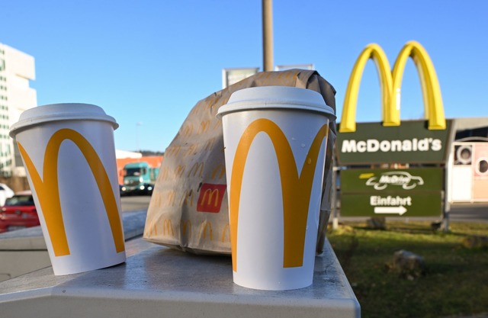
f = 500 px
In this picture, how far from the camera is the white coffee cup at pixel <274, 182>?
~39 centimeters
For the paper food bag and the coffee cup lid at pixel <275, 100>, whose distance to the camera is larger?
the paper food bag
Along the viewing direction, how far away is the spot at <44, 178>?
~44 centimeters
